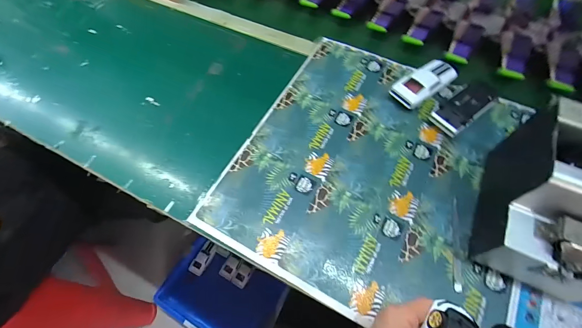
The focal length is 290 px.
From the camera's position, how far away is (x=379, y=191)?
44.0 cm

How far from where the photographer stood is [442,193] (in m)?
0.438

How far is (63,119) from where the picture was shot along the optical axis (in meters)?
0.520

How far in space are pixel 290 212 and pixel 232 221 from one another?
0.086m

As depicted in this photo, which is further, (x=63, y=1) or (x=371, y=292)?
(x=63, y=1)

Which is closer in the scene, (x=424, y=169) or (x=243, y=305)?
(x=424, y=169)

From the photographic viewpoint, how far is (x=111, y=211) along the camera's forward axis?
105.5 centimetres

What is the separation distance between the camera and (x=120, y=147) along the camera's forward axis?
0.490m

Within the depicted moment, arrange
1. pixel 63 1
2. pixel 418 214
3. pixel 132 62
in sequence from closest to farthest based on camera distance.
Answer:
pixel 418 214
pixel 132 62
pixel 63 1

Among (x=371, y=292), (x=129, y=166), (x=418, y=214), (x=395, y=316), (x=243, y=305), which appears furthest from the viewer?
(x=243, y=305)

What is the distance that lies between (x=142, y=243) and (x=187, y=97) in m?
0.807

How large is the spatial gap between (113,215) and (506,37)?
127.0 cm

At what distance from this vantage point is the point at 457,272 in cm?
38.2

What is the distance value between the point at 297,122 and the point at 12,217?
603mm

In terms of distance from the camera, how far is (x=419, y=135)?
1.614 ft

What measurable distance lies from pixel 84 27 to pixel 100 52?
3.71 inches

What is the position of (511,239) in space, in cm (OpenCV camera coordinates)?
(25.4, 8.7, 33.2)

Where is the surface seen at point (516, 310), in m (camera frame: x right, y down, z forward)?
(0.285, 0.185, 0.363)

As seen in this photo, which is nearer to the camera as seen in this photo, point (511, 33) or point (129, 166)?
point (129, 166)

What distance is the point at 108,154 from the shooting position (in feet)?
1.583

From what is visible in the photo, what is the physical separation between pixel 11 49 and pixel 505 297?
995 mm

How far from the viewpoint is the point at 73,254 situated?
3.270ft

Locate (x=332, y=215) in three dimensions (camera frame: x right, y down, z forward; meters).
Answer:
(0.061, 0.075, 0.425)
